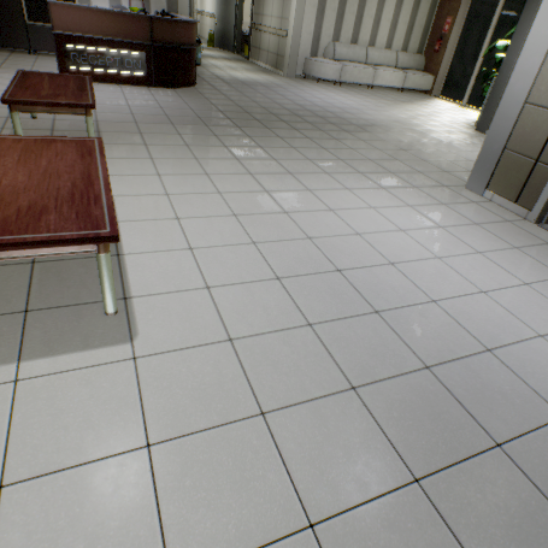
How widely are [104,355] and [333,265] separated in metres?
1.71

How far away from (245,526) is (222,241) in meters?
2.05

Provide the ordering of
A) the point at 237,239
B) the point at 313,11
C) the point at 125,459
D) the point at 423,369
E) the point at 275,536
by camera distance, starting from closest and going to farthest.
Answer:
the point at 275,536
the point at 125,459
the point at 423,369
the point at 237,239
the point at 313,11

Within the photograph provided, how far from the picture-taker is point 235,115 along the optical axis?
6714 mm

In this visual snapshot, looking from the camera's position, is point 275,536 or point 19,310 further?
point 19,310

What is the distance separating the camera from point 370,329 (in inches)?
93.3

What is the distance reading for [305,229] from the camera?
134 inches

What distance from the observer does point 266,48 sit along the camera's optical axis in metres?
12.9

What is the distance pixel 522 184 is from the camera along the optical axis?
4322mm

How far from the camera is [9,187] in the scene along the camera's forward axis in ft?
7.08

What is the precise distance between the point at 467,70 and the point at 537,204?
995cm

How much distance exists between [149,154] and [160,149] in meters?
0.23

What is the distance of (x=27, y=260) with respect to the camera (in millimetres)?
2516

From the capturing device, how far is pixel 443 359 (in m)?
2.22

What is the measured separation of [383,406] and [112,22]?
7.85 metres

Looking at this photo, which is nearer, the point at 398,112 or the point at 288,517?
the point at 288,517

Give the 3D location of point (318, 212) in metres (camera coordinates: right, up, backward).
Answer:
(0.44, 0.60, -3.74)

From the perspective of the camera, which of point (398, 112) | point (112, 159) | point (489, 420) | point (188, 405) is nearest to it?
point (188, 405)

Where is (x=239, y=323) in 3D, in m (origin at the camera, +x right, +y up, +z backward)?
(-0.20, -0.29, -2.27)

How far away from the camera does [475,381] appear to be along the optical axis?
2109 millimetres

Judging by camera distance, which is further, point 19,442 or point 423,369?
point 423,369

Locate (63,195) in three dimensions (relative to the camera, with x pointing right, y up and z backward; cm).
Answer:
(-116, 43, -216)

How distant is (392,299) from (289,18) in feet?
37.5
